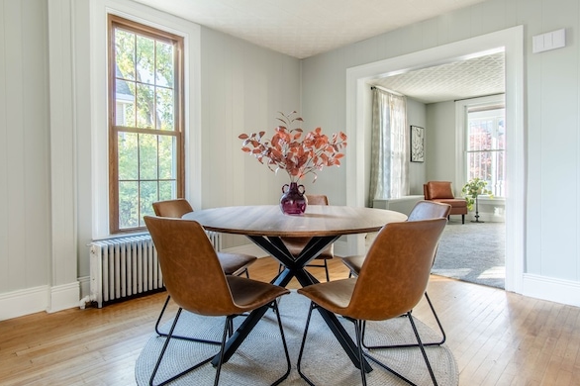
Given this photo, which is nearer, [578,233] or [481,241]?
[578,233]

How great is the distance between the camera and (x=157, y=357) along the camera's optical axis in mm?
1916

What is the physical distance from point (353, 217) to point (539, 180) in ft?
6.33

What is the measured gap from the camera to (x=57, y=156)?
8.71 feet

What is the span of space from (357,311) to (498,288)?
95.0 inches

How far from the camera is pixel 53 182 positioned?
2.64 meters

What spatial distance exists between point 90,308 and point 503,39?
13.7 feet

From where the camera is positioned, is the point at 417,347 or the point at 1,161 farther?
the point at 1,161

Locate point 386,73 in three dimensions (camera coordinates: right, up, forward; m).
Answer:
(1.10, 1.36, 3.88)

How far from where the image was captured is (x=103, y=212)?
2.97 metres

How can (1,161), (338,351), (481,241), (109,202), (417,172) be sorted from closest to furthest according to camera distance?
(338,351) < (1,161) < (109,202) < (481,241) < (417,172)

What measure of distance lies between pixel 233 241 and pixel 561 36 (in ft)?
11.8

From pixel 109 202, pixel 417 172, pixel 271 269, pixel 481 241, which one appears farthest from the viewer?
pixel 417 172

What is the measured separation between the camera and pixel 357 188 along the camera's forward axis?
13.9 ft

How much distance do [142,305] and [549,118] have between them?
3.69m

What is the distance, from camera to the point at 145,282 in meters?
2.98

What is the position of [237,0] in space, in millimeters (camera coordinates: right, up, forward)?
(-477, 1732, 3064)

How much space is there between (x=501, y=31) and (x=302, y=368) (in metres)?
3.23

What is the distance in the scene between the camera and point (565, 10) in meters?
2.73

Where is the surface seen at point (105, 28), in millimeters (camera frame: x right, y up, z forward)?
(-1595, 1424, 2932)

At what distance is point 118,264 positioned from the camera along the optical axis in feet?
9.19

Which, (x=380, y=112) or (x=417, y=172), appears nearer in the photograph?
(x=380, y=112)

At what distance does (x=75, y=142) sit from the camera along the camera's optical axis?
275cm
